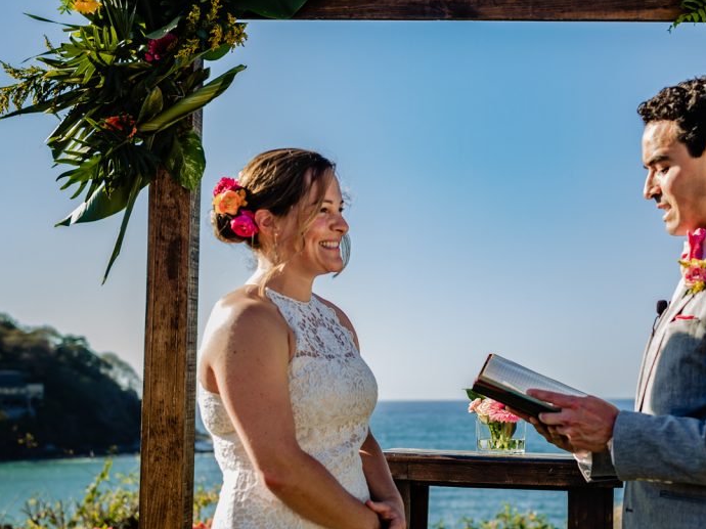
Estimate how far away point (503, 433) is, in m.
4.094
